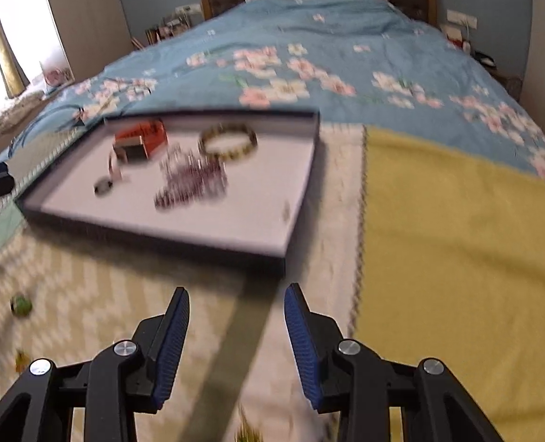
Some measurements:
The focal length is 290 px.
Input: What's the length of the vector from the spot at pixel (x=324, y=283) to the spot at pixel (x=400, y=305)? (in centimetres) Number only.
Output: 5.2
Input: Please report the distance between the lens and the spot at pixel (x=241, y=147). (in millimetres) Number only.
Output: 279
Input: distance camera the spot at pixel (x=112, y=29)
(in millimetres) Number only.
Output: 2004
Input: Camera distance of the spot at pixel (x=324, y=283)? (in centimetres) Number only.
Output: 18.2
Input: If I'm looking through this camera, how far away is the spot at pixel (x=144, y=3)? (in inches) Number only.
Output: 77.1
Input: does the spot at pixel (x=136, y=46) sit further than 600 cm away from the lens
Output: nope
